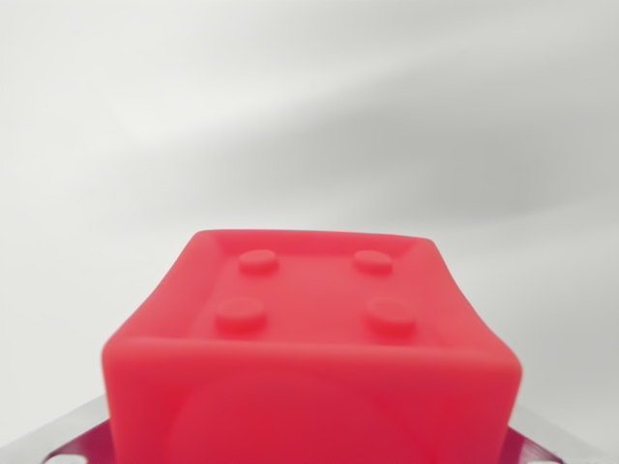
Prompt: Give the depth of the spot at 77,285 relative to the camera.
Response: Roughly 27 cm from the viewpoint.

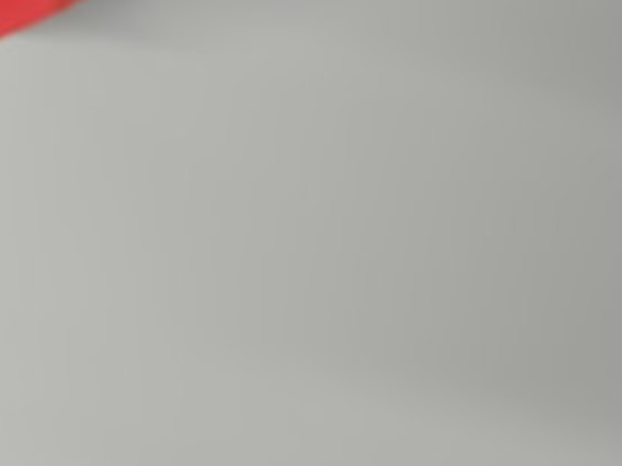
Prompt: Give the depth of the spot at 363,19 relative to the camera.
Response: Roughly 36 cm from the viewpoint.

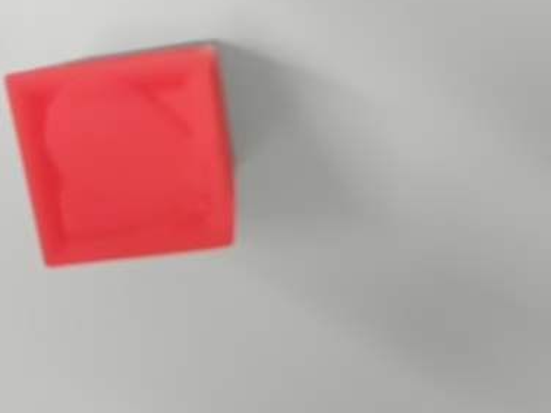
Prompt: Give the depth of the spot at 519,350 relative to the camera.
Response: Roughly 33 cm from the viewpoint.

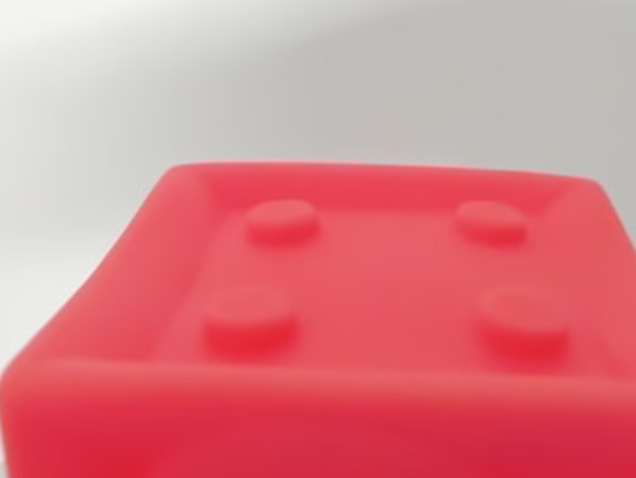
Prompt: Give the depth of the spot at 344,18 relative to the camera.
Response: Roughly 17 cm from the viewpoint.

